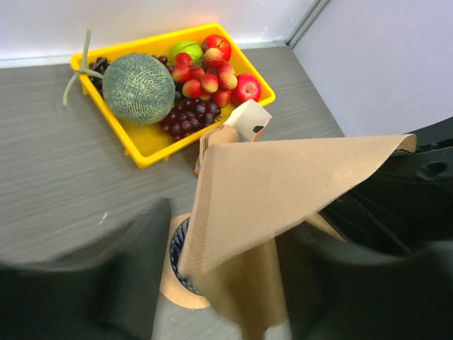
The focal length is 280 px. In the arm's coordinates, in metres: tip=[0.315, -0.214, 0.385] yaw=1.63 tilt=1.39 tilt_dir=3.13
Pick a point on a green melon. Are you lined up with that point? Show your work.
Green melon: pixel (137, 83)
Spot straight below the gripper: (139, 282)
Offset right in the image ≈ -0.059 m
Offset up in the image ≈ 0.270 m
Image right, in the arm's axes = (cos(yaw), sin(yaw)) = (cos(1.63), sin(1.63)) = (-0.059, 0.998)
Image up, in the arm's axes = (-sin(yaw), cos(yaw)) = (-0.998, -0.059)
Move = offset right × image right + offset up × image up = -0.059 × (-0.059, 0.998) + 0.270 × (-0.998, -0.059) = (-0.266, -0.075) m
Goal = tip + move = (0.315, -0.214) + (-0.266, -0.075) = (0.049, -0.289) m
Distance to move = √((-0.266)² + (-0.075)²) = 0.276 m
Lined up (within 0.02 m)? 0.276 ≥ 0.02, so no
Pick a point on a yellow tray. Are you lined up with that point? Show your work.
Yellow tray: pixel (146, 144)
Spot straight below the gripper: (139, 282)
Offset right in the image ≈ -0.023 m, ignoring height (the point only appears right of the landing spot because of the viewpoint)
Offset up in the image ≈ 0.253 m
Image right, in the arm's axes = (cos(yaw), sin(yaw)) = (cos(1.63), sin(1.63)) = (-0.059, 0.998)
Image up, in the arm's axes = (-sin(yaw), cos(yaw)) = (-0.998, -0.059)
Move = offset right × image right + offset up × image up = -0.023 × (-0.059, 0.998) + 0.253 × (-0.998, -0.059) = (-0.251, -0.038) m
Goal = tip + move = (0.315, -0.214) + (-0.251, -0.038) = (0.064, -0.252) m
Distance to move = √((-0.251)² + (-0.038)²) = 0.254 m
Lined up (within 0.02 m)? 0.254 ≥ 0.02, so no
